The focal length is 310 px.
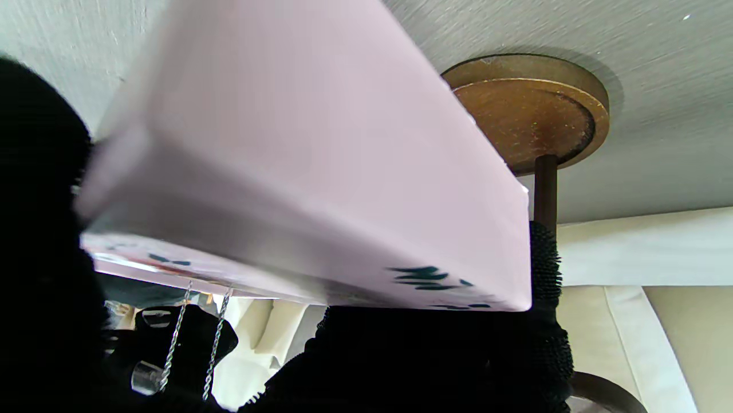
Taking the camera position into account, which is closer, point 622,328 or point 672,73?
point 672,73

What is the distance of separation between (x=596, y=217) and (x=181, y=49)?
0.416m

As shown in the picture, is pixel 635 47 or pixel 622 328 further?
pixel 622 328

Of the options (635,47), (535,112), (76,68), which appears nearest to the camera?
(635,47)

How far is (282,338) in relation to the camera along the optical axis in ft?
2.239

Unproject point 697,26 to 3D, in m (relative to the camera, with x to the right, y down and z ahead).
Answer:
(0.135, -0.077, 0.121)

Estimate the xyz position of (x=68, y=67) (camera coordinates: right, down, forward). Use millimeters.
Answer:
(-227, -118, 241)

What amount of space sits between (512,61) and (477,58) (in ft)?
0.054

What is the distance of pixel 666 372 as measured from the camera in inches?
10.06

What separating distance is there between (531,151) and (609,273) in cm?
20.0

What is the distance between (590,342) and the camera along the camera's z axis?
309 millimetres

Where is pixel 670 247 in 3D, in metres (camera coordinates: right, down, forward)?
(0.293, 0.027, 0.290)

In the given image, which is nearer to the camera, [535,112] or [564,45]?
[564,45]

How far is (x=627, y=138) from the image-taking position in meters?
0.200

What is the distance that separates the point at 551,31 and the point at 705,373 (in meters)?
0.297

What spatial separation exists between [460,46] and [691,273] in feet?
0.988

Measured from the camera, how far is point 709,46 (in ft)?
0.420

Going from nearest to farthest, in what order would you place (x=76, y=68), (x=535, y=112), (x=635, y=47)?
(x=635, y=47) < (x=535, y=112) < (x=76, y=68)

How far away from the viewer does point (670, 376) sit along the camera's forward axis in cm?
25.3

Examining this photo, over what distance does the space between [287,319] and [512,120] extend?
2.103ft

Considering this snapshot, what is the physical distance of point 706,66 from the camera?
0.452 ft

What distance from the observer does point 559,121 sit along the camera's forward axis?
0.181 meters

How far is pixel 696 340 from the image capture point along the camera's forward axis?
0.828 feet
